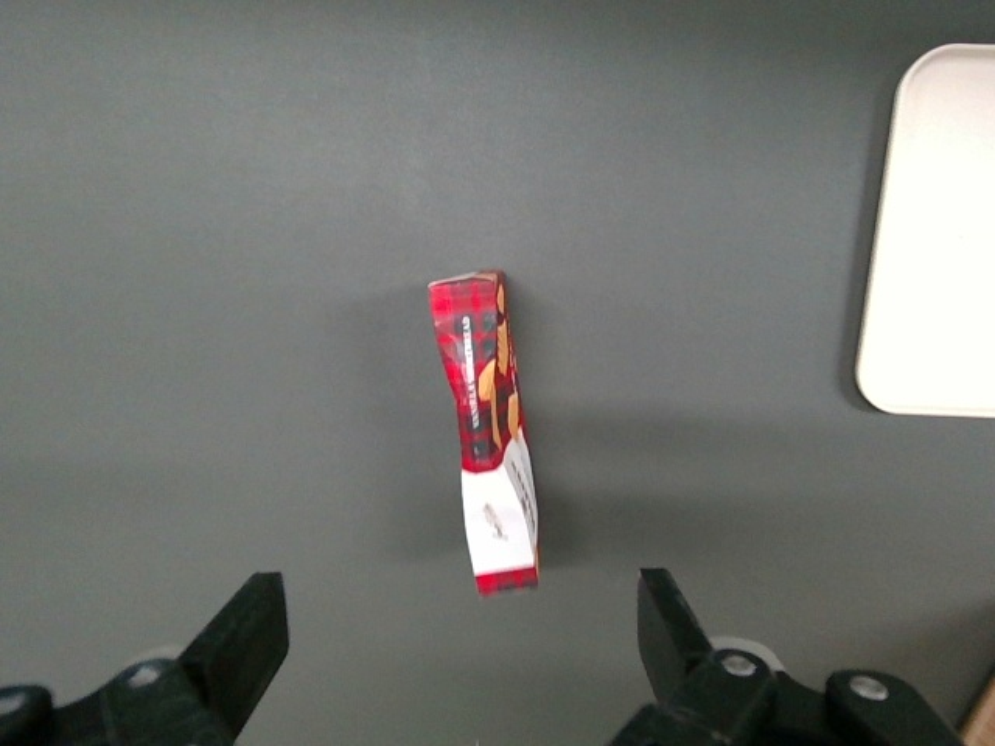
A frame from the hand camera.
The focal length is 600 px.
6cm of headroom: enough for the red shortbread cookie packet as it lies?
No
